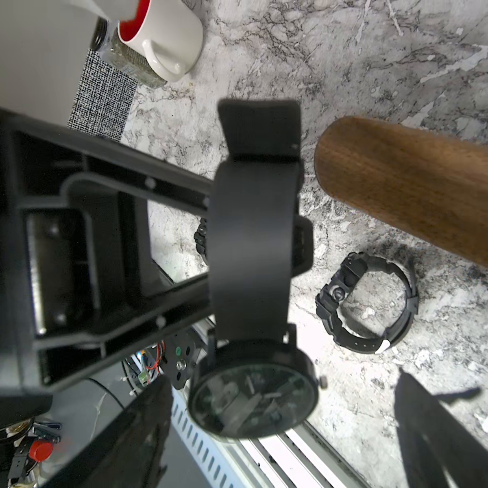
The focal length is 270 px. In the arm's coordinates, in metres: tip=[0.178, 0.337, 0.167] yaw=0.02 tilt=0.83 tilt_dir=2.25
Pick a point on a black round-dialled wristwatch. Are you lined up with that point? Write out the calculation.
Black round-dialled wristwatch: at (254, 405)
Spot straight below the gripper: (285, 392)
Error right in the image: about -0.003 m
Error up in the image: about 0.000 m
Image right, in the arm's axes = (cos(yaw), sin(yaw)) = (cos(0.02), sin(0.02)) = (1.000, 0.020)
Image up, in the arm's axes = (-sin(yaw), cos(yaw)) = (-0.020, 1.000)
Move = error right * image right + error up * image up = -0.003 * (1.000, 0.020) + 0.000 * (-0.020, 1.000) = (-0.003, 0.000) m
Target = tip + move = (0.178, 0.337) + (-0.003, 0.000) = (0.175, 0.337) m
Distance to move = sqrt((-0.003)^2 + 0.000^2) = 0.003 m
Lined up (within 0.02 m)? 0.003 < 0.02, so yes
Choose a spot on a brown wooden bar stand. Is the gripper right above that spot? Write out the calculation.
Brown wooden bar stand: at (454, 198)
Spot straight below the gripper: (285, 392)
Error right in the image: about 0.053 m
Error up in the image: about 0.075 m
Image right, in the arm's axes = (cos(yaw), sin(yaw)) = (cos(0.02), sin(0.02)) = (1.000, 0.020)
Image up, in the arm's axes = (-sin(yaw), cos(yaw)) = (-0.020, 1.000)
Move = error right * image right + error up * image up = 0.053 * (1.000, 0.020) + 0.075 * (-0.020, 1.000) = (0.051, 0.076) m
Target = tip + move = (0.178, 0.337) + (0.051, 0.076) = (0.229, 0.413) m
Distance to move = sqrt(0.051^2 + 0.076^2) = 0.092 m
Lined up (within 0.02 m)? 0.092 >= 0.02, so no
